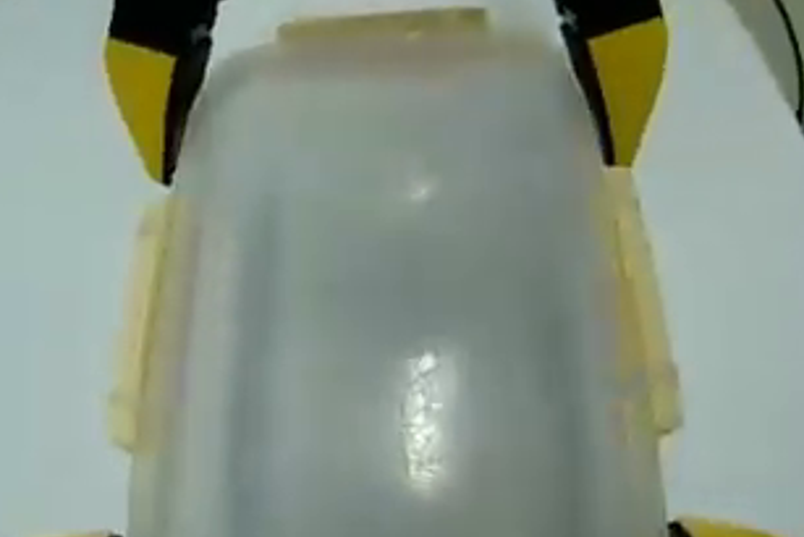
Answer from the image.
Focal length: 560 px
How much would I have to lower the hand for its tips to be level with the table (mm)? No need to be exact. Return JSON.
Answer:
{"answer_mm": 45}
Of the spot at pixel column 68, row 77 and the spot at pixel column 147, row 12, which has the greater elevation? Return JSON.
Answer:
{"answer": "spot at pixel column 147, row 12"}
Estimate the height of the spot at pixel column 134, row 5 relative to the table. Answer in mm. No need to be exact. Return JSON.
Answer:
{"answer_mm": 107}
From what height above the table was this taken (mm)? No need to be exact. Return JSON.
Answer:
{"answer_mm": 179}
